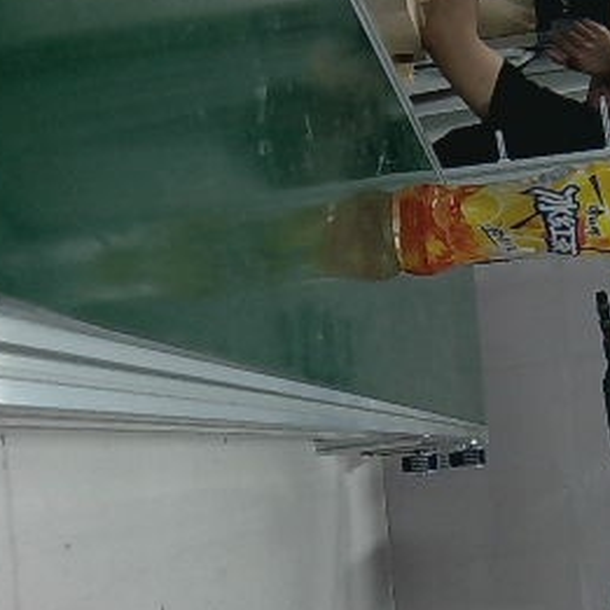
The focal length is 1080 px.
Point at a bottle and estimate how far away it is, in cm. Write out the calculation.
Position in the image: (597, 209)
Edges: (508, 180), (517, 255)
Apparent span = √((517 − 508)² + (255 − 180)²) = 76 px
True span ≈ 5.5 cm
Distance = focal length × true span ÷ apparent span = 1080 × 5.5 ÷ 76 = 78.2 cm
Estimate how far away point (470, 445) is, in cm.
144.7
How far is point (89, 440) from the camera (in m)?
0.705
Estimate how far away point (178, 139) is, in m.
0.326
